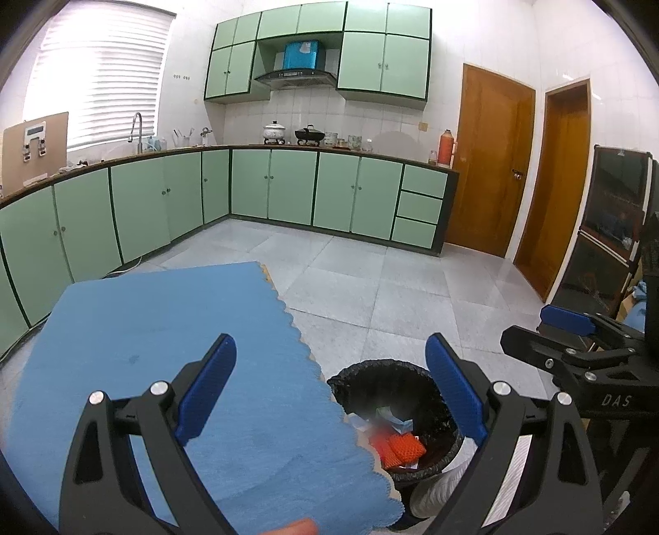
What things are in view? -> Blue cloth, trash bin, green cabinets, doors, window, pots, gripper arms
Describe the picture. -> A wide-angle view of a kitchen with green cabinets, a table covered in blue cloth, a lined trash bin and black gripper arms with blue pads.
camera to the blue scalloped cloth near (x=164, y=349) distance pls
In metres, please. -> 0.31
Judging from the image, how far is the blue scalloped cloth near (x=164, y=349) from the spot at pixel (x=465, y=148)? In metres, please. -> 2.78
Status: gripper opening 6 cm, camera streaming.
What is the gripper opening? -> 6 cm
